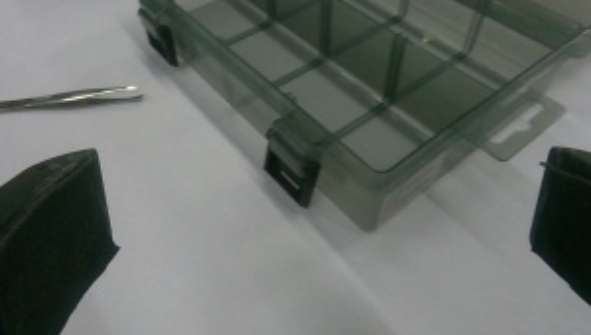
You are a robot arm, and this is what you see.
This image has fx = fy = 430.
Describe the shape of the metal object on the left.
It is long and thin, like a narrow rod.
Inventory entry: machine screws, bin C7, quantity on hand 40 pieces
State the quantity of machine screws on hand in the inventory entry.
The entry lists 40 pieces of machine screws on hand.
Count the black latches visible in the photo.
Two latches
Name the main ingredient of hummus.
Chickpeas
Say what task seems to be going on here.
A gripper seems to be positioned to handle a clear plastic organizer or a metal tool lying near it.
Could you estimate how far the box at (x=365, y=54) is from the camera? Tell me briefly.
About 0.212 metres.
